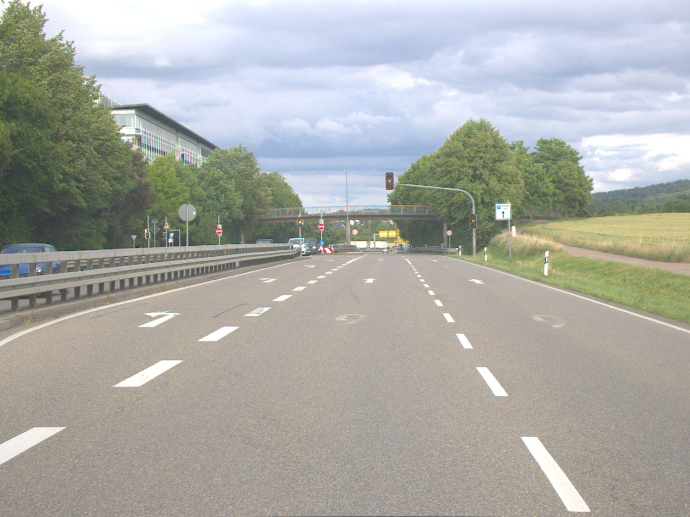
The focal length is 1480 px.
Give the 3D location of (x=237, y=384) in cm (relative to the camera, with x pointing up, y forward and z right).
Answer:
(-127, 1502, -109)

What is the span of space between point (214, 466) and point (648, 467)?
2835mm

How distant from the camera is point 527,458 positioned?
10031 millimetres

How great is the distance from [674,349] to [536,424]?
829 cm

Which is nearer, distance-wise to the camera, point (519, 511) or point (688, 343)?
point (519, 511)

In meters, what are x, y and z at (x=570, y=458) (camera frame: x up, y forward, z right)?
(-1.36, 10.06, 1.54)

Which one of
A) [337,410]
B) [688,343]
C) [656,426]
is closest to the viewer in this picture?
[656,426]

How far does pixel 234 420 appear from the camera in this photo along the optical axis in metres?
12.0

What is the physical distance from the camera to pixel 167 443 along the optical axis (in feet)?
35.0

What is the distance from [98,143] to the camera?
76.8 meters

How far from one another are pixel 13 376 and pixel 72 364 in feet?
5.39

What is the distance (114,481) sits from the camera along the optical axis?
357 inches

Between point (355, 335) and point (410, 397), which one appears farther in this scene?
point (355, 335)

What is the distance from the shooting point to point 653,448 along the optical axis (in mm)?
10494

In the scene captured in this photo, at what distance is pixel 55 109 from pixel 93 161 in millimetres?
3319

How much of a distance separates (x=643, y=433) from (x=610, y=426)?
39cm

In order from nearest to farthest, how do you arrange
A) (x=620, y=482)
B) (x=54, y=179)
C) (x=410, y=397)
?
(x=620, y=482)
(x=410, y=397)
(x=54, y=179)

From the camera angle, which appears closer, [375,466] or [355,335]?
[375,466]

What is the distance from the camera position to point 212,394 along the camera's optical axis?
1400 centimetres

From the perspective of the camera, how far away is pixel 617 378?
15705 millimetres

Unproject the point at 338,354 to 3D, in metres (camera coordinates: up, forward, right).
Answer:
(-1.22, 18.75, -0.08)

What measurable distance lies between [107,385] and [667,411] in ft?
18.3

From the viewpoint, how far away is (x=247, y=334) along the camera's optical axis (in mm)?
22518
